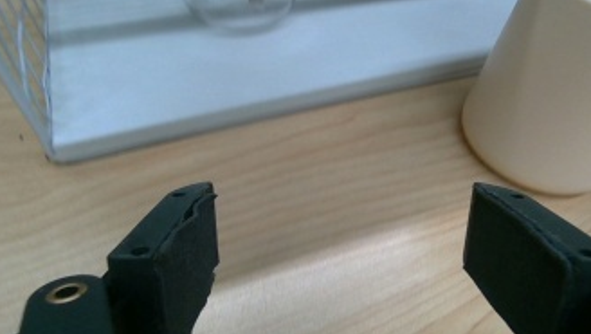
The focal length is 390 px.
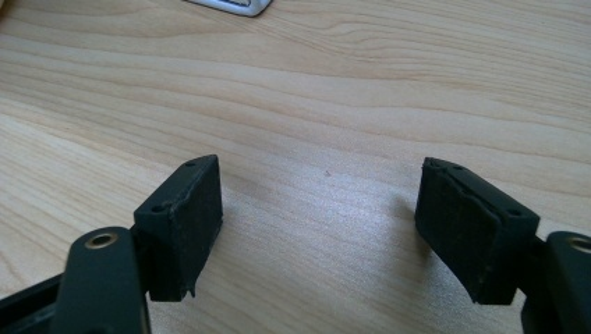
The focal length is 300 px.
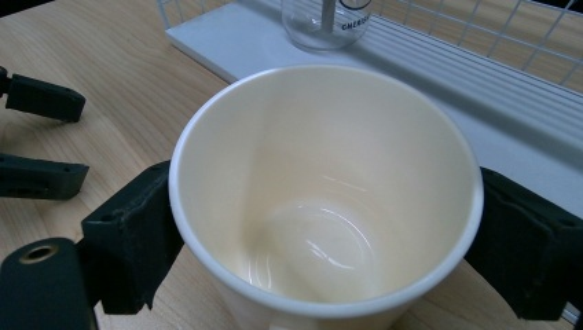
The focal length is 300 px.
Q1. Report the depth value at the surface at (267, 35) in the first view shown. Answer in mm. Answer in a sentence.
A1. Along the camera's viewing axis, the surface at (267, 35) in the first view shown is 246 mm out.

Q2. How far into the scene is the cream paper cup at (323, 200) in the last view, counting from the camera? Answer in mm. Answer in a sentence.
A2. Measured from the camera, the cream paper cup at (323, 200) in the last view is 151 mm away.

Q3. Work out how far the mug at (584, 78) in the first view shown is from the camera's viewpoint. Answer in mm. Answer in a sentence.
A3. The depth of the mug at (584, 78) in the first view shown is 150 mm.

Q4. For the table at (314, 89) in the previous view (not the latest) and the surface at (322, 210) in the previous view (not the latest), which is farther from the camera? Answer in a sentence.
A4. Given the table at (314, 89) in the previous view (not the latest) and the surface at (322, 210) in the previous view (not the latest), the farther one from the lens is the table at (314, 89) in the previous view (not the latest).

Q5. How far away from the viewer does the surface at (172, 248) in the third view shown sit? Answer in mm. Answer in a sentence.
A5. Along the camera's viewing axis, the surface at (172, 248) in the third view shown is 82 mm out.

